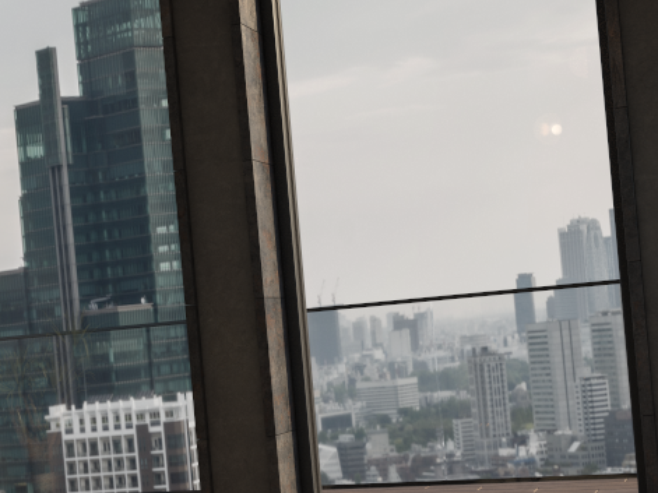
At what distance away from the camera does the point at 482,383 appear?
532cm

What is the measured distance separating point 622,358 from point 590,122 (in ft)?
3.25

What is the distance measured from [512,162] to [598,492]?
1.44 meters

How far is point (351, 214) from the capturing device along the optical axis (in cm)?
555

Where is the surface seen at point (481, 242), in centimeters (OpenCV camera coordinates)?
(65, -1, 536)

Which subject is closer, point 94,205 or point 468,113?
point 468,113

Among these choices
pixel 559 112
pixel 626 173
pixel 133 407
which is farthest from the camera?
pixel 133 407

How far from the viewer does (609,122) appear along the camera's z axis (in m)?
5.17

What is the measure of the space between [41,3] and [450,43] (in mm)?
2075

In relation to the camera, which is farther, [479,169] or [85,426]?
[85,426]

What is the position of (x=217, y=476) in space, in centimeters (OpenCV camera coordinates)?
(-50, 102, 542)

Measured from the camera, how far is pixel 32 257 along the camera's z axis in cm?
607

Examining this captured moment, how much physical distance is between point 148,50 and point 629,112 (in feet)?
7.52

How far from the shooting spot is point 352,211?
5.54 meters

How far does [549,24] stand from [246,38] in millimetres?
1301

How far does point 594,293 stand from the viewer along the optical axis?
519cm

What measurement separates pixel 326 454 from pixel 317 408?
0.69ft

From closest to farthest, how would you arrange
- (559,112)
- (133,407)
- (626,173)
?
(626,173) → (559,112) → (133,407)

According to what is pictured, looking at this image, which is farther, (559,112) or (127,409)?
(127,409)

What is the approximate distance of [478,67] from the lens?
5389 millimetres

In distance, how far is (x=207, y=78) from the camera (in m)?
5.50

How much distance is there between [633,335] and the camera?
509 cm

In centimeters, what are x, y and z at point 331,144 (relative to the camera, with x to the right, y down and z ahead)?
(1, -45, 559)
